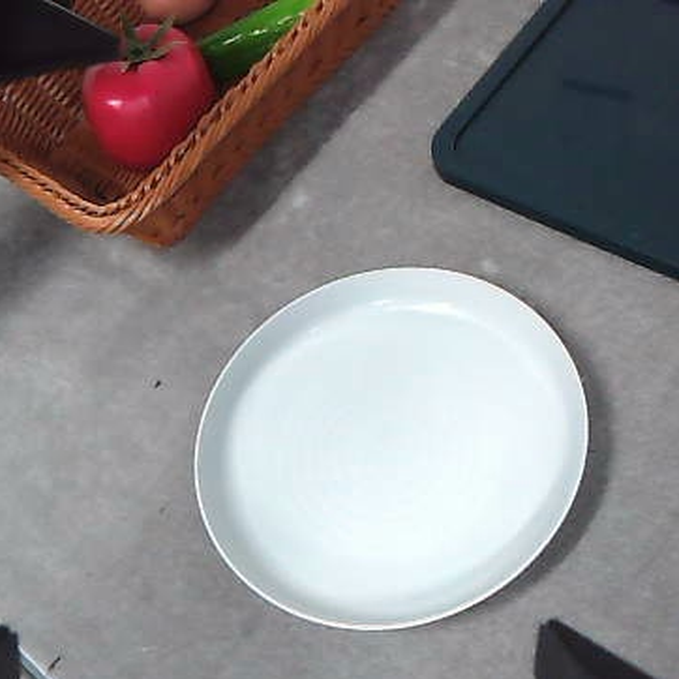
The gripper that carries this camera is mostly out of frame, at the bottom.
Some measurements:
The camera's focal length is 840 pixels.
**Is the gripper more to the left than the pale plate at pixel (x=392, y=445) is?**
Yep.

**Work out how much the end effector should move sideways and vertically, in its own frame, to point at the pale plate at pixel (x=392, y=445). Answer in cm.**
Shift 5.5 cm to the right and 7.4 cm down.

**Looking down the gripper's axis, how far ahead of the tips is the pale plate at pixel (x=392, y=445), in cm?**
27.4 cm along the approach axis.

